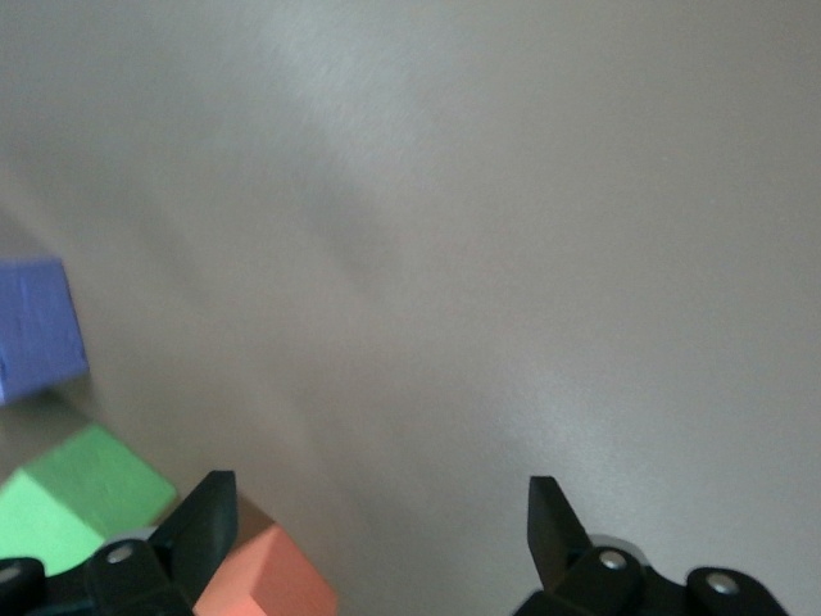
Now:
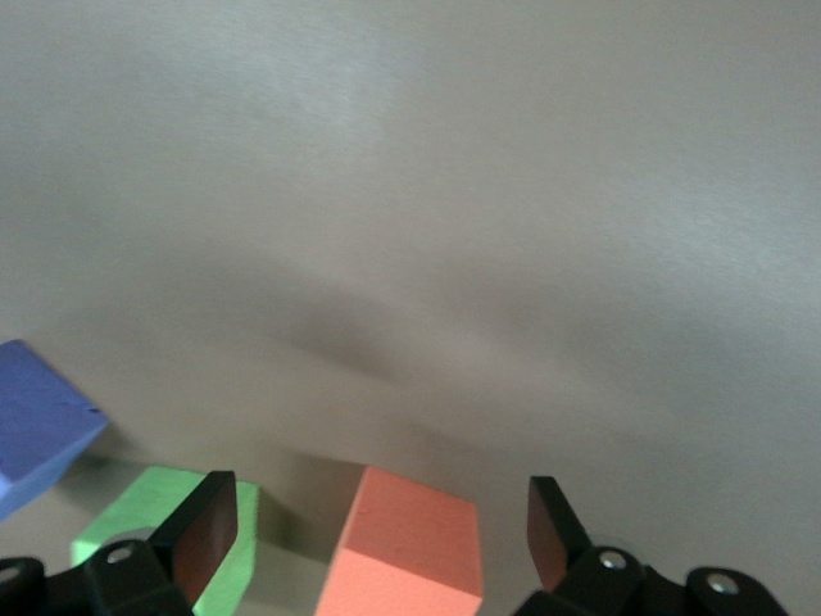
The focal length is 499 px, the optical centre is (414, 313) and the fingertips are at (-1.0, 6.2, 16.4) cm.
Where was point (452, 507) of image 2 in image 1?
[322, 591]
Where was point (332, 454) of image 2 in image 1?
[253, 497]
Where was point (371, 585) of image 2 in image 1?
out of view
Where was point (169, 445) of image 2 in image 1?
[125, 418]
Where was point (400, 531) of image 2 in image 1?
[287, 599]
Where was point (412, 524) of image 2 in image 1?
[295, 595]
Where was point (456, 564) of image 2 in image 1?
out of view
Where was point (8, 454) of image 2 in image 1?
[16, 367]
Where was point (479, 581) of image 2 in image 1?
out of view
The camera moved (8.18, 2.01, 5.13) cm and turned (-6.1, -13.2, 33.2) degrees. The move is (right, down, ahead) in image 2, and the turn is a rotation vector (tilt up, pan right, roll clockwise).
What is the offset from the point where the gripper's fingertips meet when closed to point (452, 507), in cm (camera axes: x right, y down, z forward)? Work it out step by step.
In image 1: (322, 591)
Lens distortion: small
Without the rotation = (322, 591) rotated by (6.1, 13.2, -33.2) degrees = (580, 505)
Disparity in x = 580 - 452 = 128 px
Pixels from centre = 580 - 414 = 166 px
Depth = (focal length × move right - pixels from centre × move ahead) / disparity = (499 × 8.18 - 166 × 5.13) / 128 = (4081.82 - 851.58) / 128 = 3230.24 / 128 = 25.2 cm
Right of the camera = (x - centre x) × depth / focal length = (452 - 414) × 25.2 / 499 = 1.9 cm
Down from the camera = (y - centre y) × depth / focal length = (507 - 313) × 25.2 / 499 = 9.8 cm
From the fingertips = (right, down, depth) - fingertips = (1.9, 9.8, 25.2) - (-1.0, 6.2, 16.4) = (2.9, 3.6, 8.8) cm
Is that point where the fingertips would close? no
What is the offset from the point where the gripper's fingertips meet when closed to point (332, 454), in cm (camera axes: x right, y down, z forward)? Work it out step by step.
In image 1: (253, 497)
Lens distortion: small
Without the rotation = (253, 497) rotated by (6.1, 13.2, -33.2) degrees = (474, 461)
Disparity in x = 474 - 332 = 142 px
Pixels from centre = 474 - 414 = 60 px
Depth = (focal length × move right - pixels from centre × move ahead) / disparity = (499 × 8.18 - 60 × 5.13) / 142 = (4081.82 - 307.8) / 142 = 3774.02 / 142 = 26.6 cm
Right of the camera = (x - centre x) × depth / focal length = (332 - 414) × 26.6 / 499 = -4.4 cm
Down from the camera = (y - centre y) × depth / focal length = (454 - 313) × 26.6 / 499 = 7.5 cm
From the fingertips = (right, down, depth) - fingertips = (-4.4, 7.5, 26.6) - (-1.0, 6.2, 16.4) = (-3.4, 1.3, 10.2) cm
Is that point where the fingertips would close? no
